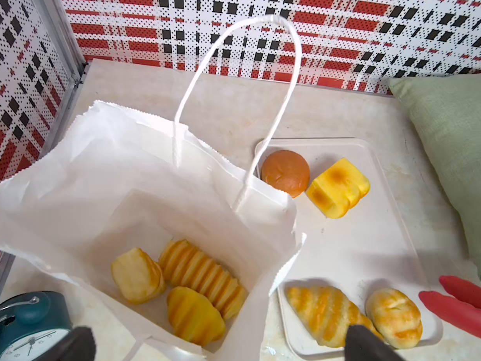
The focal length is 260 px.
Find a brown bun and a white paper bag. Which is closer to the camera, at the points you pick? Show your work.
Brown bun: at (285, 171), depth ≈ 48.5 cm
White paper bag: at (131, 184), depth ≈ 34.7 cm
Compare the depths: 34.7 < 48.5
Closer: white paper bag
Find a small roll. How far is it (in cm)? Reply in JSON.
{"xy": [394, 314], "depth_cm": 39.0}
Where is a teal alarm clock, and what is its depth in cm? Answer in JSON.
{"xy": [27, 324], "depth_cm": 31.2}
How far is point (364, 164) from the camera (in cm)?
56.8
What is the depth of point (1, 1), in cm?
42.0
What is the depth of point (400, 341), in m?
0.384
